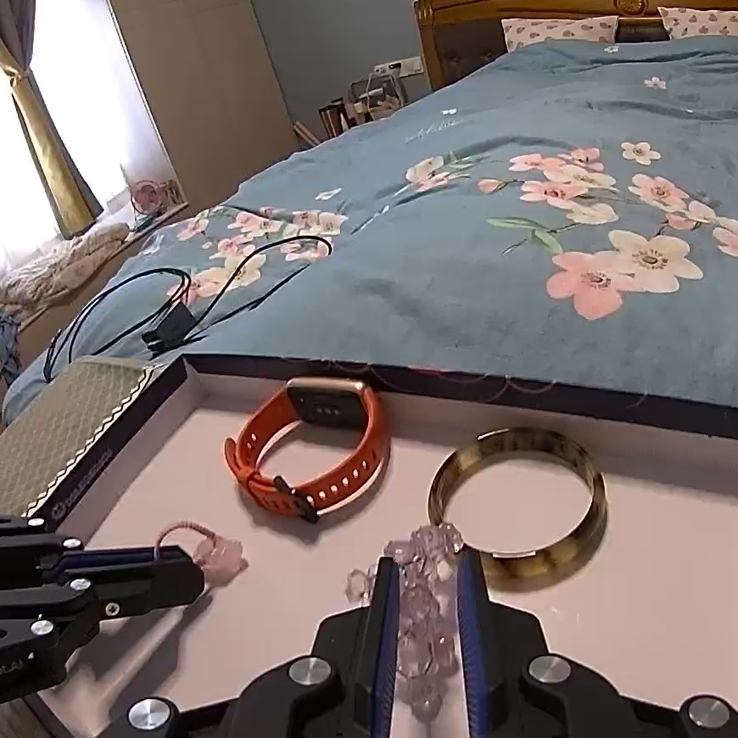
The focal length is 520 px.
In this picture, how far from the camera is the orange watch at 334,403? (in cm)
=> I'd estimate 22.2 cm.
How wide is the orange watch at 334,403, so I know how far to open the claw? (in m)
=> It's about 0.066 m across.
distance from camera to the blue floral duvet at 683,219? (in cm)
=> Approximately 45.4 cm.
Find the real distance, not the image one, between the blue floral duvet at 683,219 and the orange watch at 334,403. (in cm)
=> Approximately 43.9 cm.
